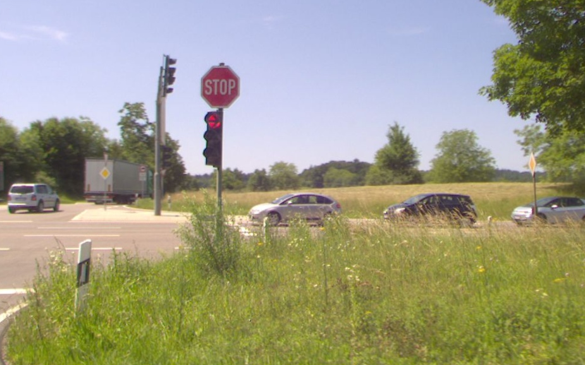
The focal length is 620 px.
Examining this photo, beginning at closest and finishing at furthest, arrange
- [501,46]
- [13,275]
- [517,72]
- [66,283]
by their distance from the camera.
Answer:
[66,283]
[13,275]
[517,72]
[501,46]

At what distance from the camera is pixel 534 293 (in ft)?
23.8

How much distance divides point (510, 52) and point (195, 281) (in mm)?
12187

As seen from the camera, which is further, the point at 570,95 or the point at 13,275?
the point at 570,95

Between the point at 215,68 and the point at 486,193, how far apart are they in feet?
130

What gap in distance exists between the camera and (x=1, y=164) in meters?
62.4

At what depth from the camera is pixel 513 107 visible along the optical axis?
1563cm

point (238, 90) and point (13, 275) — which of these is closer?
point (13, 275)

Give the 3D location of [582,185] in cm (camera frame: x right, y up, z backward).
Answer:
(2337, -27, -4966)

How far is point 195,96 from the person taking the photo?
1368cm

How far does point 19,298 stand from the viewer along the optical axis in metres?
9.06

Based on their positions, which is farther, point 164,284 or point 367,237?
point 367,237

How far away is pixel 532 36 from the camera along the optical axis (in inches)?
719

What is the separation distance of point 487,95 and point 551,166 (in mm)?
38446

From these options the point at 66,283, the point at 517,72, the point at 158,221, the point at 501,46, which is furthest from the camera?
the point at 158,221

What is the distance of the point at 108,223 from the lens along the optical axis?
26652 mm

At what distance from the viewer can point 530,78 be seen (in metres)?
14.2

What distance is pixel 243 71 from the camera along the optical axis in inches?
531

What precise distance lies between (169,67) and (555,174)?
112ft

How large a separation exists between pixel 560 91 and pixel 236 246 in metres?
7.90

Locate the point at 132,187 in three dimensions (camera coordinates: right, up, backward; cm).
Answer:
(-1586, -50, -6188)

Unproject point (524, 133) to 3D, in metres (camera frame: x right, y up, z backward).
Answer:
(19.86, 4.04, -52.74)

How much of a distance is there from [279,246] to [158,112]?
20.3 meters
